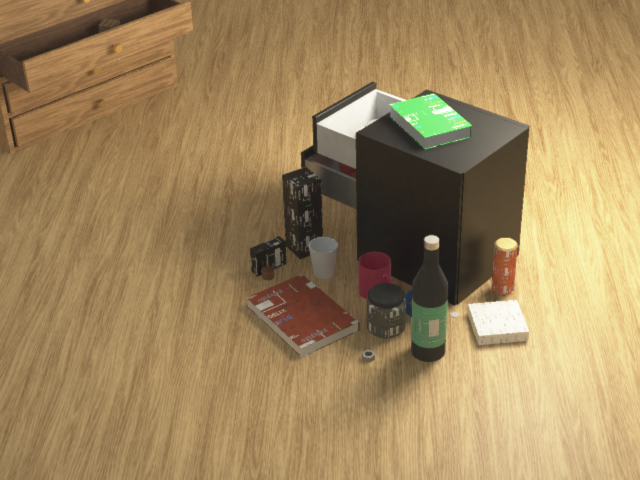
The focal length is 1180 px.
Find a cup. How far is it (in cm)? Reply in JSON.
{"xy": [323, 256], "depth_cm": 282.0}
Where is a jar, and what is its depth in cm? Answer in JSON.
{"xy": [386, 310], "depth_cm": 262.8}
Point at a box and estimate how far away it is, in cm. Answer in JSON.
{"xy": [302, 210], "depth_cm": 286.5}
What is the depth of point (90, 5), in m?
3.38
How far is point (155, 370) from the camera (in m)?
2.61
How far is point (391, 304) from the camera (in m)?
2.62
